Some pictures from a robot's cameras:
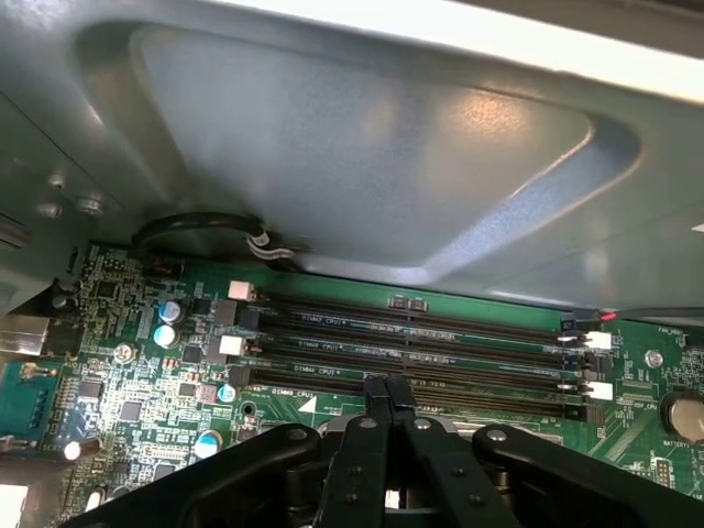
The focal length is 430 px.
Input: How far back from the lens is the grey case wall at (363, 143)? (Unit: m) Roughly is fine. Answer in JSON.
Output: {"value_m": 0.09}
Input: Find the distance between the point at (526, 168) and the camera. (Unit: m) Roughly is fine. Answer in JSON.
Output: {"value_m": 0.09}
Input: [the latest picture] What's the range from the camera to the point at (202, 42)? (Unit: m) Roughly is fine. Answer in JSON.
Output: {"value_m": 0.06}
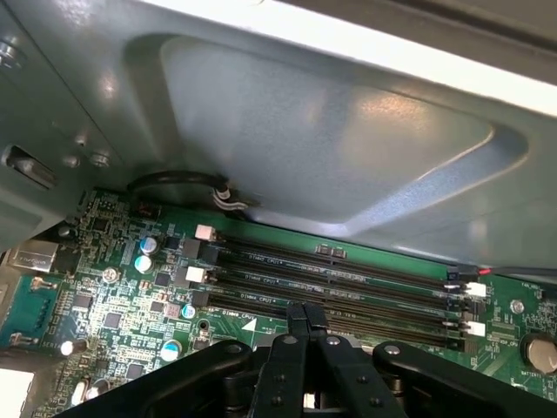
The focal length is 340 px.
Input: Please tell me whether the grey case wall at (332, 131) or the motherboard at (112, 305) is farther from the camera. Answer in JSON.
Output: {"value": "motherboard"}
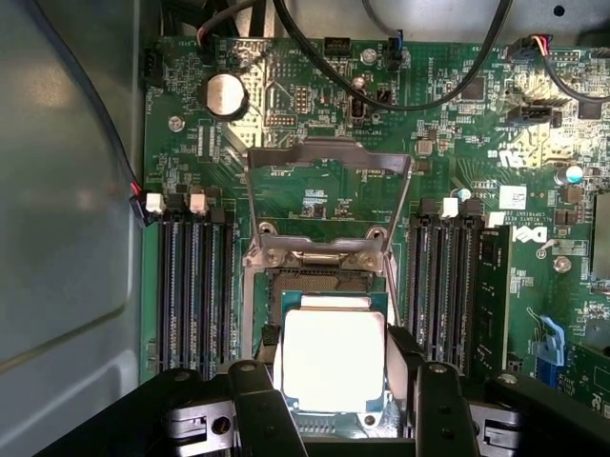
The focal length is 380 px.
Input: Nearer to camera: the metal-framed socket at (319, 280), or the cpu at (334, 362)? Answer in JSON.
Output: {"value": "cpu"}
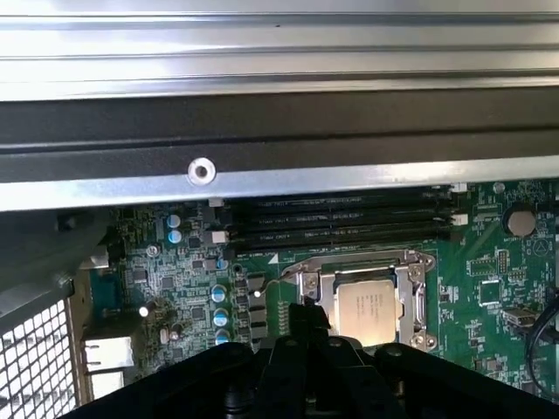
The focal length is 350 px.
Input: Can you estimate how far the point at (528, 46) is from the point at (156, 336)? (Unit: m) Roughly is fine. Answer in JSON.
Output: {"value_m": 0.33}
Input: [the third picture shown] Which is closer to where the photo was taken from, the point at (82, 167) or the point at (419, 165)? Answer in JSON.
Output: {"value": "point at (82, 167)"}
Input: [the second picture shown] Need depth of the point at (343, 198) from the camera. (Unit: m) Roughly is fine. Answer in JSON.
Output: {"value_m": 0.14}
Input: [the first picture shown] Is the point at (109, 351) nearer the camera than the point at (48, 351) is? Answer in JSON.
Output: {"value": false}
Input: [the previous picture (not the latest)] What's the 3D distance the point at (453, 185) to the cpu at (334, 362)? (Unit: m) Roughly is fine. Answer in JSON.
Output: {"value_m": 0.11}
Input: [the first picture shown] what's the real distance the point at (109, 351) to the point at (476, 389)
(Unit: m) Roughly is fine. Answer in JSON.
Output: {"value_m": 0.15}
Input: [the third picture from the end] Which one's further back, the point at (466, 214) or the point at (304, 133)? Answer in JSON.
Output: {"value": "point at (466, 214)"}
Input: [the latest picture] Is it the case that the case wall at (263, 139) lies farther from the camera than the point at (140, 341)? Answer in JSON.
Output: {"value": false}
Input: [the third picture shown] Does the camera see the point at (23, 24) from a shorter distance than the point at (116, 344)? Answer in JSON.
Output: {"value": true}
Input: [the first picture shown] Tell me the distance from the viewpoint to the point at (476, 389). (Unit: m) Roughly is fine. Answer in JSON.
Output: {"value_m": 0.18}
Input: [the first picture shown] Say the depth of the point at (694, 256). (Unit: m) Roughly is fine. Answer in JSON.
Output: {"value_m": 0.12}
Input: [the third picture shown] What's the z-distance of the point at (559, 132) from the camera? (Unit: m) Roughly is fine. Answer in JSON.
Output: {"value_m": 0.18}
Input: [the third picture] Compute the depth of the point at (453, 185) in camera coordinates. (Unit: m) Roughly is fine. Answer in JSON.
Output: {"value_m": 0.19}
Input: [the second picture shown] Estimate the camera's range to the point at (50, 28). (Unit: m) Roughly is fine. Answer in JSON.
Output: {"value_m": 0.06}
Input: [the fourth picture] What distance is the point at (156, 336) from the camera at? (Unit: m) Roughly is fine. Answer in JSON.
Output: {"value_m": 0.21}
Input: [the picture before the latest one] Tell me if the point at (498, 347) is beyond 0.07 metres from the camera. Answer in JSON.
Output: {"value": true}
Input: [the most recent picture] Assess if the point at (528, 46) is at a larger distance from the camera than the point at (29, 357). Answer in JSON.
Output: {"value": true}
